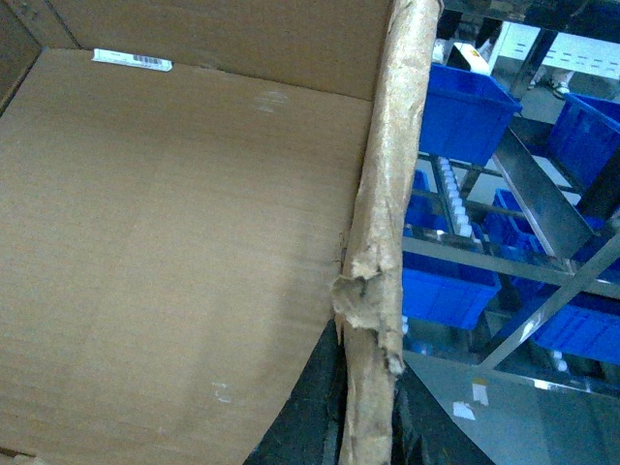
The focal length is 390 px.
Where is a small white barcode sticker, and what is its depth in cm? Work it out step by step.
Location: (133, 61)
Edges: (93, 54), (172, 66)
Size in the image = sqrt((172 - 93)^2 + (66 - 54)^2) = 80 px
Physical size ≈ 6.8 cm
Depth = focal length * physical size / size in the image = 390 * 6.8 / 80 = 33.1 cm
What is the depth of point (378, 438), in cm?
7.0
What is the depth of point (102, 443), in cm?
21.9
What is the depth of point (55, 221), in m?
0.267
